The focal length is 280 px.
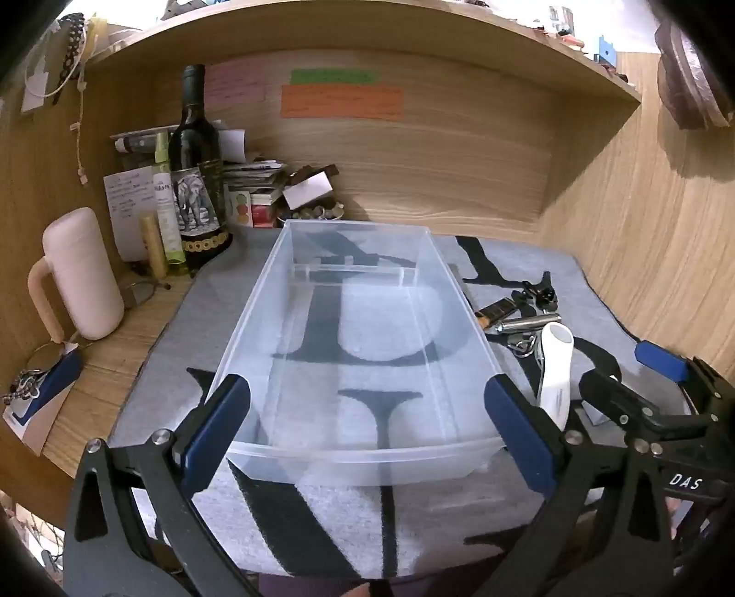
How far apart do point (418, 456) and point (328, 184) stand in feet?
1.246

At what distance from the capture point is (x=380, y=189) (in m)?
0.471

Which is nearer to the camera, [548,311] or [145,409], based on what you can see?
[145,409]

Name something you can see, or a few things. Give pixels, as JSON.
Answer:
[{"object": "clear plastic bin", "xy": [362, 329]}]

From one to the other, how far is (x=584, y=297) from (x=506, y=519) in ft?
1.179

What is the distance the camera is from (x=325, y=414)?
0.193m

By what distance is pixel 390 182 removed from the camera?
46.5cm

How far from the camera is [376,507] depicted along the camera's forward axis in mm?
137

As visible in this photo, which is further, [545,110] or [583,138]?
[545,110]

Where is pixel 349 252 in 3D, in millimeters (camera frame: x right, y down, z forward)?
(-20, -51, 321)

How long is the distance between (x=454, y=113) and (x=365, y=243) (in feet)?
1.007

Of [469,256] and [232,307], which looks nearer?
[232,307]

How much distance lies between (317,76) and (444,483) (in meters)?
0.534

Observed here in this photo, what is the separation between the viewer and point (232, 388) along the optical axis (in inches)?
3.66

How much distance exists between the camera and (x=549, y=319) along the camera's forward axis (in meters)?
0.285

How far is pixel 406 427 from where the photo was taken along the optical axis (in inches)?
7.45

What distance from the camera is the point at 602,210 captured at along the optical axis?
1.039 ft

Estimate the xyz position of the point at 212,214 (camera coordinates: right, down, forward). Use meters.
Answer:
(-0.188, -0.101, 0.298)
